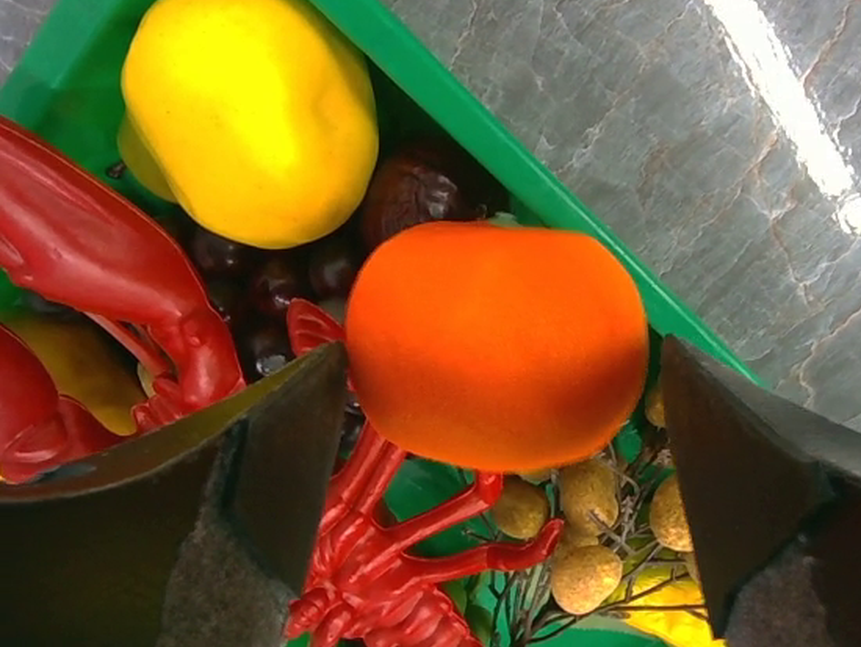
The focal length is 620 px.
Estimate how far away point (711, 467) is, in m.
0.11
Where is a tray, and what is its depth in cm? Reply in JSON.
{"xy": [470, 133], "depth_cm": 16.6}
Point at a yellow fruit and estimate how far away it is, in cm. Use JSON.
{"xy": [251, 110], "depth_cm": 15.4}
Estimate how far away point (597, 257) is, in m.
0.14
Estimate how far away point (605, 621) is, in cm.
31.5
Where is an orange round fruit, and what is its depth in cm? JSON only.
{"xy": [498, 345], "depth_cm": 12.4}
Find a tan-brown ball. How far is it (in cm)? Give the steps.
Location: (587, 494)
Edge pixels: (559, 500), (615, 495)
Size in pixels = √((615 − 559)² + (500 − 495)²) = 56 px
Physical size ≈ 1.9 cm
Depth = focal length × physical size / size in pixels = 620 × 1.9 / 56 = 21.0 cm
